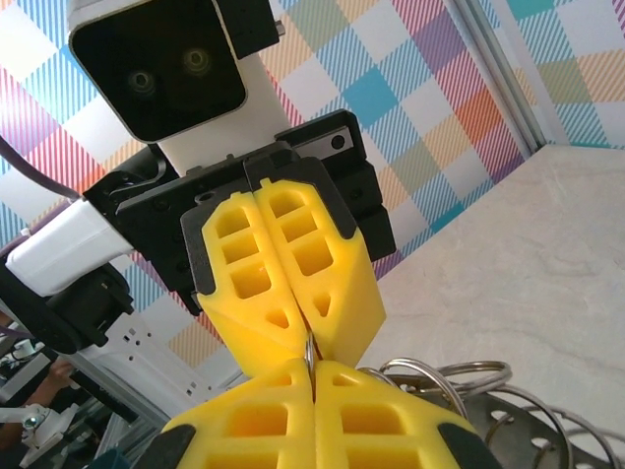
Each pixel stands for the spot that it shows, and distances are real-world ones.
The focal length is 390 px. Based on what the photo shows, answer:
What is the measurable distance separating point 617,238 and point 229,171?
57.9cm

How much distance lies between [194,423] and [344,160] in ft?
0.416

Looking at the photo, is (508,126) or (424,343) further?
(508,126)

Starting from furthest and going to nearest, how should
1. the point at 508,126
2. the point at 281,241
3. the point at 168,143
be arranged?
the point at 508,126 > the point at 168,143 > the point at 281,241

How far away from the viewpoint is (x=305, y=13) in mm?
699

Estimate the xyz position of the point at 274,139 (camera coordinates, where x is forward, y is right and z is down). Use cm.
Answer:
(15.9, -1.6, -3.9)

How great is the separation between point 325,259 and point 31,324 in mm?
409

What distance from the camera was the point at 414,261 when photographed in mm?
773

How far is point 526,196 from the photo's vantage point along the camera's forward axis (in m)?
0.710

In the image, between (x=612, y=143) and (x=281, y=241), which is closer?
(x=281, y=241)

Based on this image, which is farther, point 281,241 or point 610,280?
point 610,280

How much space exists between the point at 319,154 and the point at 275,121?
23mm

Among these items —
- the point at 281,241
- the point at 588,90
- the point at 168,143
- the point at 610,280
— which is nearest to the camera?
the point at 281,241

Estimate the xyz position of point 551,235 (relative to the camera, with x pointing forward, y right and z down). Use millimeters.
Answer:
(595, 369, 2)

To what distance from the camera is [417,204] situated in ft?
2.780

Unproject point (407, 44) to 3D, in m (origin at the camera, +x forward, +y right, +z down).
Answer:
(0.750, 0.185, -0.368)

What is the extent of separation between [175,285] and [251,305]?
0.074 m

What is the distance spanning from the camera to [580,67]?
2.094 feet

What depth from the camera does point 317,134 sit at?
16.1 centimetres

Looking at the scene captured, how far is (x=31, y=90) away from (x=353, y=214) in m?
0.725

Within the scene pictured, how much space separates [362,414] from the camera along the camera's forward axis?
0.072m

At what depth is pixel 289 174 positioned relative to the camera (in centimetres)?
13.3

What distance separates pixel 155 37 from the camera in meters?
0.109
